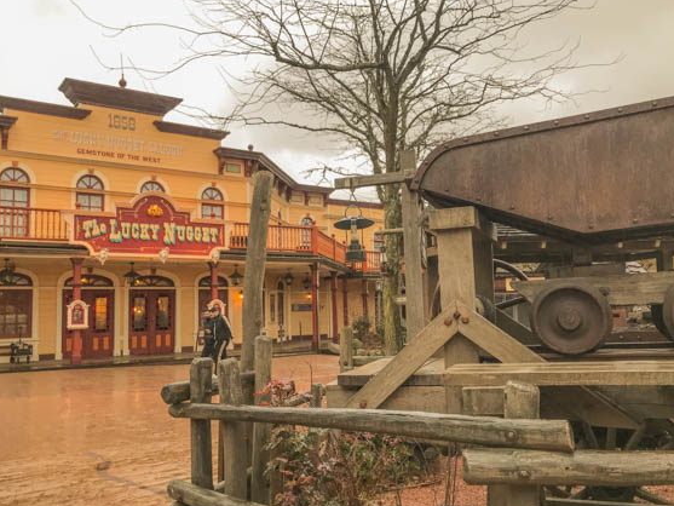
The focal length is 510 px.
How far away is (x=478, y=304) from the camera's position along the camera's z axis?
319cm

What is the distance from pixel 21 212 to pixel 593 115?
1670cm

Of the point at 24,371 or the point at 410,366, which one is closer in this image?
the point at 410,366

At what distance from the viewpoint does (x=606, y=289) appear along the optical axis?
9.01 feet

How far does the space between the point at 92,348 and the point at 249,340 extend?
1487cm

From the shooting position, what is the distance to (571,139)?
2.78 meters

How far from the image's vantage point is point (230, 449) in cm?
323

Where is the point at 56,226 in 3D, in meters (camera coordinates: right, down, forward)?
(-8.66, -0.80, 15.66)

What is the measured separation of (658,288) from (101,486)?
5.10 metres

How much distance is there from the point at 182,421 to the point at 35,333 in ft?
37.4

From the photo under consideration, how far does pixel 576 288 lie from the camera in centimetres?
271

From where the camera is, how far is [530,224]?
9.94 feet

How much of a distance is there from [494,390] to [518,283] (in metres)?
0.96

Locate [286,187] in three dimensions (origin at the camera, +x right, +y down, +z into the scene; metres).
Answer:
(-2.48, -3.20, 25.01)

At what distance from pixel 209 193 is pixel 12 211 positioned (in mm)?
7124

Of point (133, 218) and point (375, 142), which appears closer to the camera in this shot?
point (375, 142)

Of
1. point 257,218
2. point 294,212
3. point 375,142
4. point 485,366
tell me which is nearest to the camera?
point 485,366

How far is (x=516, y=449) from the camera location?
6.61 ft

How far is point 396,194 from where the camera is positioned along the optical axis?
32.0ft

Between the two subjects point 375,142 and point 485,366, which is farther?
point 375,142

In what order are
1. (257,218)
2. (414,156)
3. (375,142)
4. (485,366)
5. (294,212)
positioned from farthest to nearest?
(294,212)
(375,142)
(414,156)
(257,218)
(485,366)

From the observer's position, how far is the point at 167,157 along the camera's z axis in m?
19.6

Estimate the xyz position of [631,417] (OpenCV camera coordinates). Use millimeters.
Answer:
(1447, 808, 2562)
